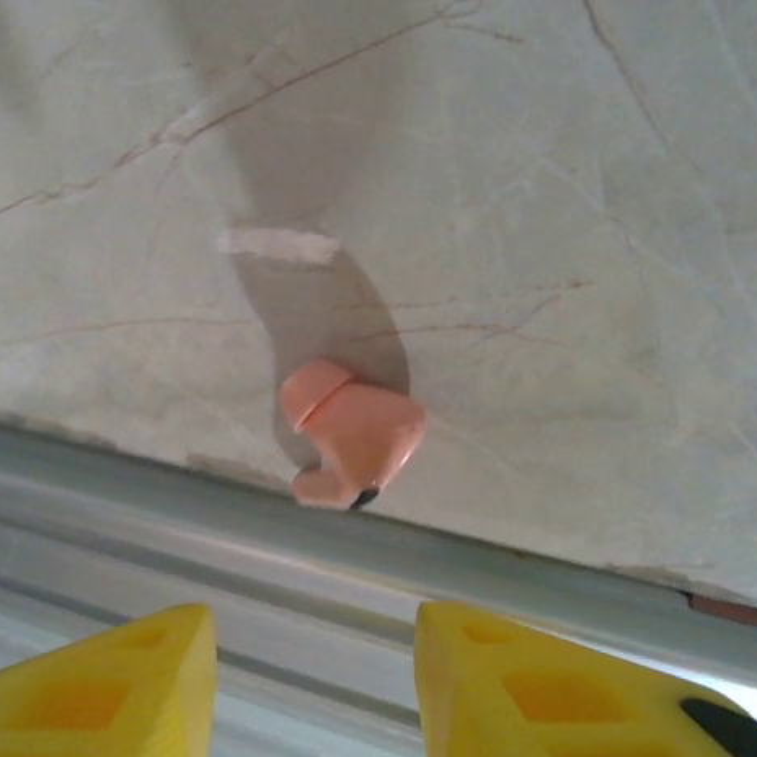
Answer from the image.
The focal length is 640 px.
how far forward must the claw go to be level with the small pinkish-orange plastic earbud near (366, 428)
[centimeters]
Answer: Around 1.5 centimeters forward.
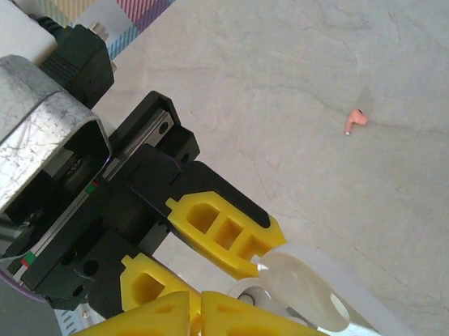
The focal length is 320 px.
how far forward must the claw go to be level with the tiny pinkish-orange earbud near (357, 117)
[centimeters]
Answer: Around 31.4 centimeters forward.
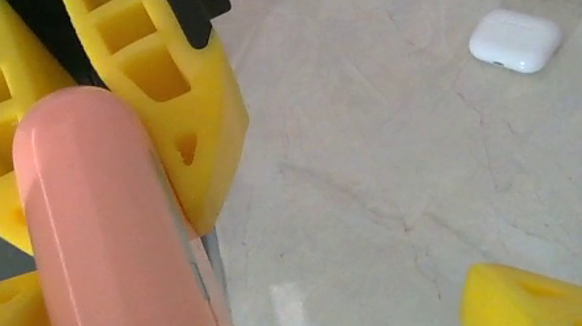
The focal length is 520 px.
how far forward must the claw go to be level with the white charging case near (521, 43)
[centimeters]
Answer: Around 29.2 centimeters forward.
